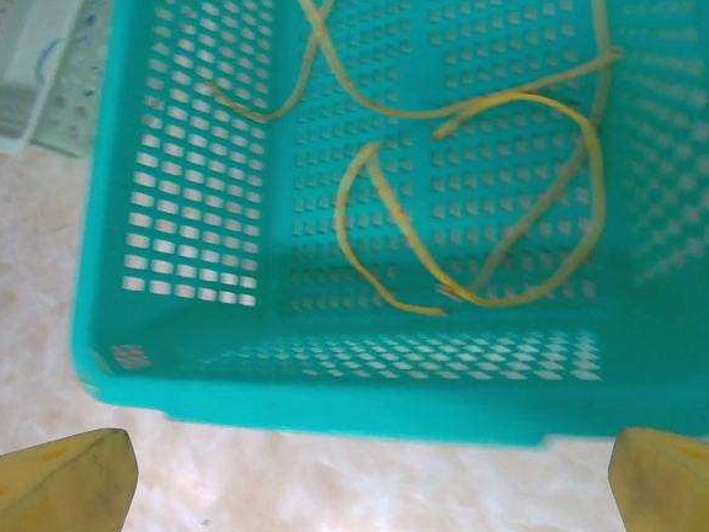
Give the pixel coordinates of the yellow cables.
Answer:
(596,181)

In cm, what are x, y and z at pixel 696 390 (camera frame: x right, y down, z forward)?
(8.2, 3.0, 11.3)

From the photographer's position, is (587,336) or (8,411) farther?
(8,411)

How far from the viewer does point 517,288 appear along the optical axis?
233mm

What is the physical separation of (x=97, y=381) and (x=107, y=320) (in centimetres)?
2.9

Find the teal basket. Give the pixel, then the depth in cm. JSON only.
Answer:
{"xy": [346, 388], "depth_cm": 15.4}

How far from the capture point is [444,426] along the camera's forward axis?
0.14 meters

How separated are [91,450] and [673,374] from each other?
5.21 inches

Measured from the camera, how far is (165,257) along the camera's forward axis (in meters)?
0.25

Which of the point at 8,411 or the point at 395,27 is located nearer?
the point at 395,27

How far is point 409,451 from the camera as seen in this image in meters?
0.25

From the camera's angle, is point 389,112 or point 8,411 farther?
point 8,411

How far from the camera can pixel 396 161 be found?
277mm

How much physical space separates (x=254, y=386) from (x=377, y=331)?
0.10 metres

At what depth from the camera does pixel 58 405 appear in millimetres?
374

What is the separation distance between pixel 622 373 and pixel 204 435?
0.26m

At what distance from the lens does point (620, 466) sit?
0.292 ft

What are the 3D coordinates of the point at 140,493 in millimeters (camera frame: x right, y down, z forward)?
(-141, 150, 321)

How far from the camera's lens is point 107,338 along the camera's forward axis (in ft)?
0.72
